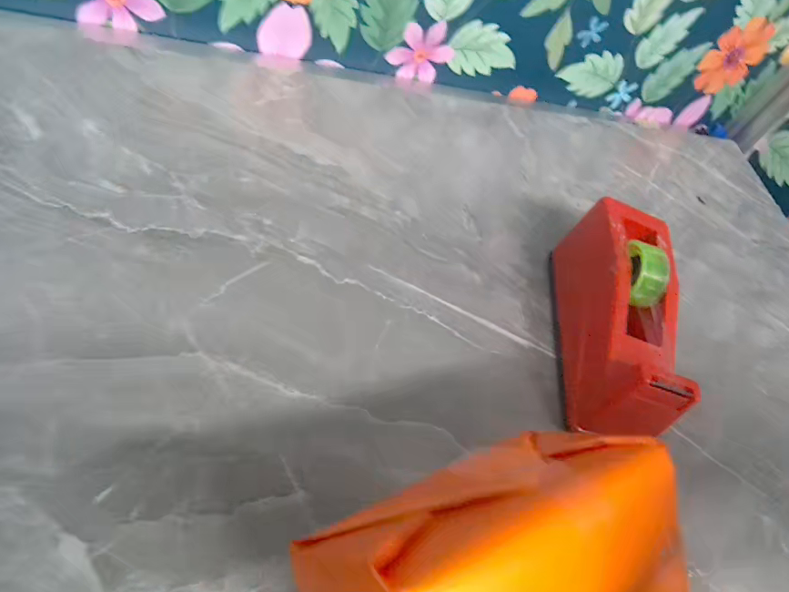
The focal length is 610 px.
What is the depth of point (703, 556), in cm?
39.6
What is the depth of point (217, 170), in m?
0.391
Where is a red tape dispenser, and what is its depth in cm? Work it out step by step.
Location: (617, 288)
Edge pixels: (558, 323), (677, 312)
Size in pixels = √((677 − 558)² + (323 − 312)²) = 120 px
Real size ≈ 7.7 cm
Depth = focal length × real size ÷ size in pixels = 610 × 7.7 ÷ 120 = 39.1 cm
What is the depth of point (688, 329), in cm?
51.3
